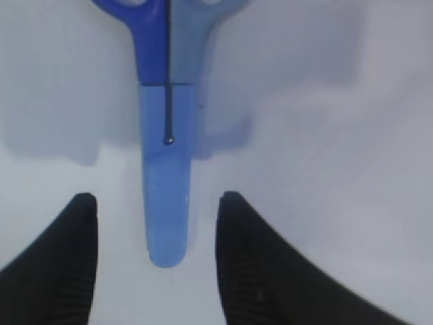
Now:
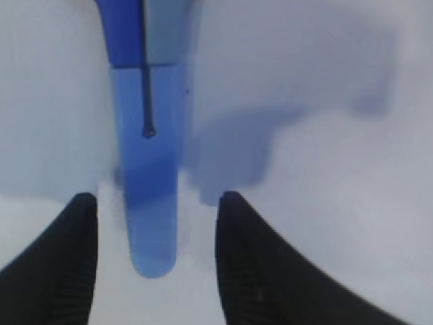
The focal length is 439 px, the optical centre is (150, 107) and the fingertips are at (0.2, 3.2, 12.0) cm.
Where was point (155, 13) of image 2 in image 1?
[178, 42]
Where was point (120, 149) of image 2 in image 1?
[142, 154]
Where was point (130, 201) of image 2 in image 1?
[148, 199]
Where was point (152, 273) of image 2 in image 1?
[164, 263]
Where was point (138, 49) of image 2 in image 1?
[163, 70]
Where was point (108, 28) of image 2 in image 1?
[140, 52]
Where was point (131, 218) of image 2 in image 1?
[149, 213]
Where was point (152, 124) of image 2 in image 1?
[171, 133]
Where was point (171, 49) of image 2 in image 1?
[190, 71]
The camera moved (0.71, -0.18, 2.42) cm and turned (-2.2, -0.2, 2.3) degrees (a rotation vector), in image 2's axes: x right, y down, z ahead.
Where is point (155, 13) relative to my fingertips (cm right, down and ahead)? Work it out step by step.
In image 1: (178, 42)
Lens distortion: small
With the camera's turn undone = (178, 42) rotated by (2.2, 0.2, -2.3) degrees = (177, 24)
Parallax in x = 177 - 155 = 22 px
Pixels from centre = 177 - 150 = 27 px
Depth = (focal length × move right - pixels from centre × move ahead) / parallax = (439 × 0.71 - 27 × 2.42) / 22 = (311.69 - 65.34) / 22 = 246.35 / 22 = 11.2 cm
Right of the camera = (x - centre x) × depth / focal length = (155 - 150) × 11.2 / 439 = 0.1 cm
Down from the camera = (y - centre y) × depth / focal length = (13 - 107) × 11.2 / 439 = -2.4 cm
From the fingertips = (right, down, depth) - fingertips = (0.1, -2.4, 11.2) - (0.2, 3.2, 12.0) = (-0.1, -5.6, -0.8) cm
Between the fingers? no
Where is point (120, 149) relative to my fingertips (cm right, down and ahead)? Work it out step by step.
In image 1: (142, 154)
Lens distortion: small
With the camera's turn undone = (142, 154) rotated by (2.2, 0.2, -2.3) degrees = (145, 137)
Parallax in x = 145 - 120 = 25 px
Pixels from centre = 145 - 150 = -5 px
Depth = (focal length × move right - pixels from centre × move ahead) / parallax = (439 × 0.71 - (-5) × 2.42) / 25 = (311.69 - (-12.1)) / 25 = 323.79 / 25 = 13.0 cm
Right of the camera = (x - centre x) × depth / focal length = (120 - 150) × 13.0 / 439 = -0.9 cm
Down from the camera = (y - centre y) × depth / focal length = (149 - 107) × 13.0 / 439 = 1.2 cm
From the fingertips = (right, down, depth) - fingertips = (-0.9, 1.2, 13.0) - (0.2, 3.2, 12.0) = (-1.1, -2.0, 1.0) cm
Between the fingers? no
